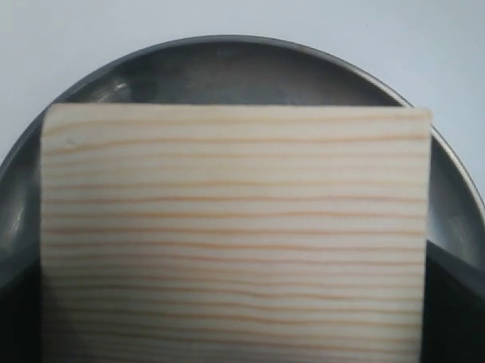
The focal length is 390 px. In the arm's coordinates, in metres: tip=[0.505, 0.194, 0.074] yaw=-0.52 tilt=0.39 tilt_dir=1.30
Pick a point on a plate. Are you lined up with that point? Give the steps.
Plate: at (213, 64)
Going straight down, the gripper lands at: (234, 267)
Gap right in the picture ≈ -0.018 m
Gap up in the picture ≈ 0.084 m
Picture right, in the arm's axes = (cos(yaw), sin(yaw)) = (cos(-0.52), sin(-0.52)) = (0.868, -0.497)
Picture up, in the arm's axes = (-sin(yaw), cos(yaw)) = (0.497, 0.868)
Move = gap right · picture right + gap up · picture up = -0.018 · (0.868, -0.497) + 0.084 · (0.497, 0.868) = (0.026, 0.082) m
Target = tip + move = (0.505, 0.194) + (0.026, 0.082) = (0.531, 0.276) m
Length of the move = √(0.026² + 0.082²) = 0.086 m
Lined up (within 0.02 m)? 0.086 ≥ 0.02, so no
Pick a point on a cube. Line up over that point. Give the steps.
Cube: at (233, 229)
Going straight down, the gripper lands at: (234, 267)
Gap right in the picture ≈ 0.003 m
Gap up in the picture ≈ 0.019 m
Picture right, in the arm's axes = (cos(yaw), sin(yaw)) = (cos(-0.52), sin(-0.52)) = (0.868, -0.497)
Picture up, in the arm's axes = (-sin(yaw), cos(yaw)) = (0.497, 0.868)
Move = gap right · picture right + gap up · picture up = 0.003 · (0.868, -0.497) + 0.019 · (0.497, 0.868) = (0.012, 0.015) m
Target = tip + move = (0.505, 0.194) + (0.012, 0.015) = (0.517, 0.209) m
Length of the move = √(0.012² + 0.015²) = 0.019 m
Lined up before the move (within 0.02 m)? 0.019 < 0.02, so yes
